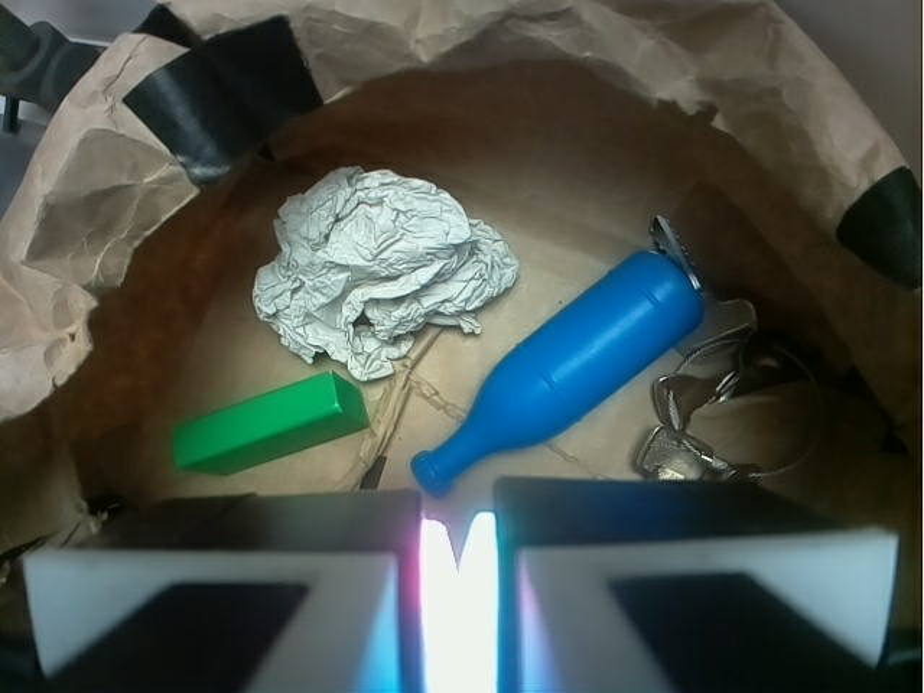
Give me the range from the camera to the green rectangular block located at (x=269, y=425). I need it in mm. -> Around 158 millimetres
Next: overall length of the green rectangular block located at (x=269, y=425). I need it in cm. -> Around 6.8 centimetres
